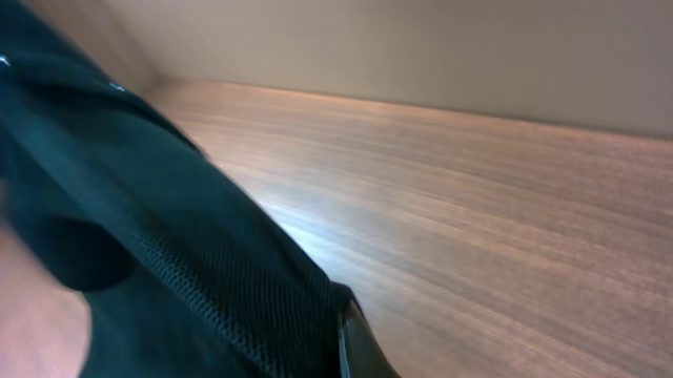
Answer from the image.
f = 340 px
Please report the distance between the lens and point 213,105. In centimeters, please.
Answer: The depth is 68.2 centimeters.
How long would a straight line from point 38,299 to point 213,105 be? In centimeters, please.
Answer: Best guess: 42.5 centimeters.
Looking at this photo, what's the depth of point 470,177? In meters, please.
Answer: 0.380 meters from the camera.
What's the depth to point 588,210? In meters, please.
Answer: I'd say 0.315 meters.
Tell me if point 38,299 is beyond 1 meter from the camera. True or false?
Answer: False
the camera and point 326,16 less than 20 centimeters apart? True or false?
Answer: False
